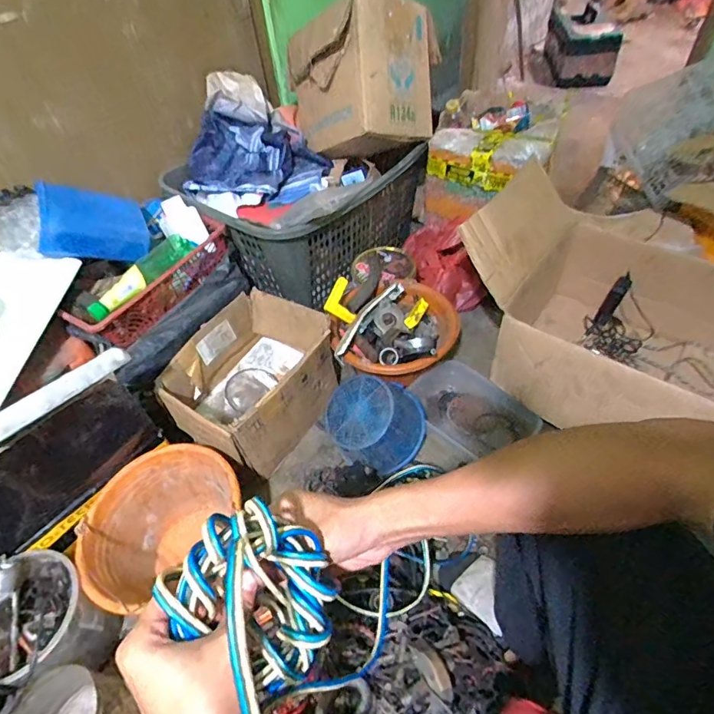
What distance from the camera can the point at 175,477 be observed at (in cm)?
85.1

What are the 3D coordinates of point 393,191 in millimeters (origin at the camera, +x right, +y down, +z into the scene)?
(86, -390, 1111)

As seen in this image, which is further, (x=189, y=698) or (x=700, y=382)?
(x=700, y=382)

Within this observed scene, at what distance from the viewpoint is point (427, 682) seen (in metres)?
0.600

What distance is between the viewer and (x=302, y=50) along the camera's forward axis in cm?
102.9

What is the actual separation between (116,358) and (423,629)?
1.943 ft

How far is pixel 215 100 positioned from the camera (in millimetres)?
1071

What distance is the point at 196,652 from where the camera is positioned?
305mm

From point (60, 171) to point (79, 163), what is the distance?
0.039m

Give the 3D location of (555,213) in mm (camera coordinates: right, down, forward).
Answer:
(419, -304, 995)

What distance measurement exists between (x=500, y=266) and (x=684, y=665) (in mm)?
672

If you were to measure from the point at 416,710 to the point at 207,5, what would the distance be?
1335 millimetres

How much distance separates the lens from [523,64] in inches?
89.69

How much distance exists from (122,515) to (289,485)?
0.299 m

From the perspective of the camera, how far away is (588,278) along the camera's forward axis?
1.114 metres

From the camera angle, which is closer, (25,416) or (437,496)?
(437,496)

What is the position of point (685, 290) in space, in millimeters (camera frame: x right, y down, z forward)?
(663, -134, 952)

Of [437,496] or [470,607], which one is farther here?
[470,607]

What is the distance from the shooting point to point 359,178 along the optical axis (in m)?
1.130

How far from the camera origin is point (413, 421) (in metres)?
0.908

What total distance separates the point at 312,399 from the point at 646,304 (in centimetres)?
74.1

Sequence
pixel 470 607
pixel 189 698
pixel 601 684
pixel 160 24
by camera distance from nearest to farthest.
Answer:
pixel 189 698 → pixel 601 684 → pixel 470 607 → pixel 160 24

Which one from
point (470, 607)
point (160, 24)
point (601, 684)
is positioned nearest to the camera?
point (601, 684)
